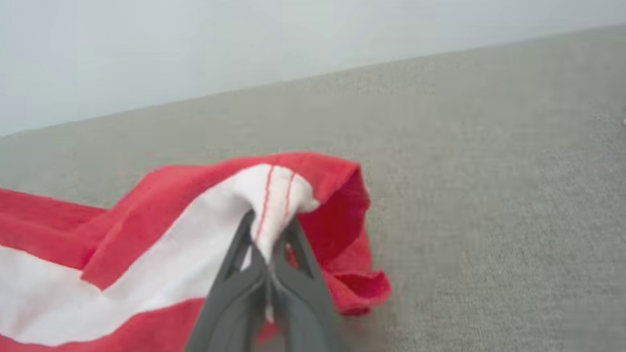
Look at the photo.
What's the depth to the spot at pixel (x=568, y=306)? 17.8 centimetres
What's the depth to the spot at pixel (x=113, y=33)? 60.4 centimetres
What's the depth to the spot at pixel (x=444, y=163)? 26.4 centimetres
